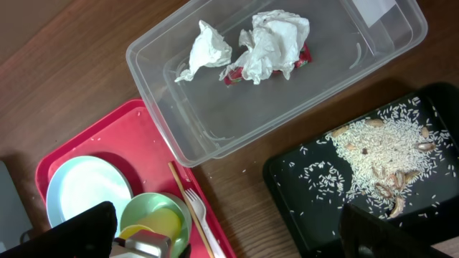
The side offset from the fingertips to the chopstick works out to 0.099 m to the left.
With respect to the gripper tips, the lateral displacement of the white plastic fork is 0.052 m to the left.
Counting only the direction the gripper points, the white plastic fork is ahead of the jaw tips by 0.227 m.
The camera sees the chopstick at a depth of 0.400 m.
